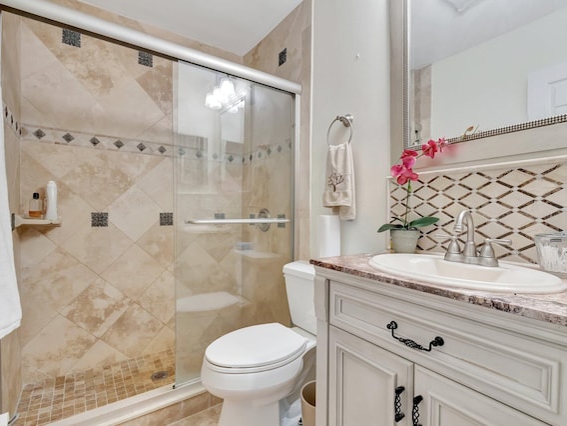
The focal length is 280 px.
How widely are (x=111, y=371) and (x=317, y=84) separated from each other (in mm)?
2248

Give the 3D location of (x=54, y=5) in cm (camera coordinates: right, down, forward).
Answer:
(-88, -80, 111)

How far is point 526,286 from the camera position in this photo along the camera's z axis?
1.98ft

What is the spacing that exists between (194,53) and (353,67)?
0.82 m

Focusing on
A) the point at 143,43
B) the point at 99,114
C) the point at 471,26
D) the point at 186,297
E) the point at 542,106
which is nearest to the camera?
the point at 542,106

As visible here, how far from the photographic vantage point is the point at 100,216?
191cm

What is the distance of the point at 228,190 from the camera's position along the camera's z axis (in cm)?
176

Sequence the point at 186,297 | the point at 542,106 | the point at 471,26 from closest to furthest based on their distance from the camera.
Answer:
the point at 542,106 → the point at 471,26 → the point at 186,297

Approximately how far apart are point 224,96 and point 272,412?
5.45ft

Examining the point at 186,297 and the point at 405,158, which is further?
the point at 186,297

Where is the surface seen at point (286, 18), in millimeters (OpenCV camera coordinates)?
(24, -1280, 1877)

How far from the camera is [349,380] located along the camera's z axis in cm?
88

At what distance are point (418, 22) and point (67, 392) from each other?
8.61 feet

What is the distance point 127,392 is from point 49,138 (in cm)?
158

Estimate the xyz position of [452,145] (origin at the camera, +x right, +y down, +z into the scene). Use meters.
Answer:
(0.66, -0.26, 1.10)

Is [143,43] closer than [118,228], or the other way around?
[143,43]

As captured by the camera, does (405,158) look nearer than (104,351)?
Yes

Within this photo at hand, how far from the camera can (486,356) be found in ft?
1.92

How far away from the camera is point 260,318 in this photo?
1.84 meters

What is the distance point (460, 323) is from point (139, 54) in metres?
2.41

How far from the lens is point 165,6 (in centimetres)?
181

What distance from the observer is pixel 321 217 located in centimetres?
145

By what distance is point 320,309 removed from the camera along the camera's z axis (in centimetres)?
98
